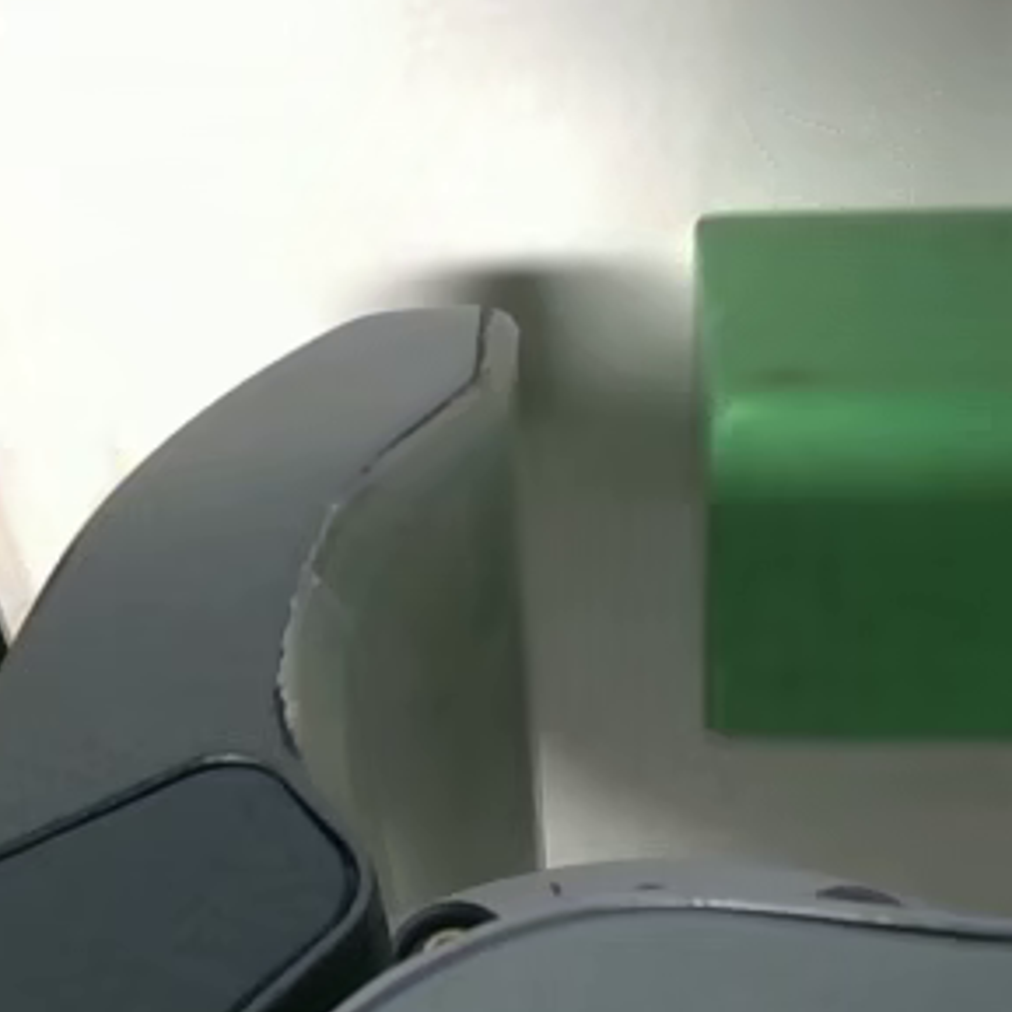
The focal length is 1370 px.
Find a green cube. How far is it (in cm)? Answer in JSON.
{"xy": [947, 404], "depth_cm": 11.3}
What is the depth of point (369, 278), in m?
0.155
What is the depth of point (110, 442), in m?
0.171
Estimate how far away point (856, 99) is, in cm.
14.0
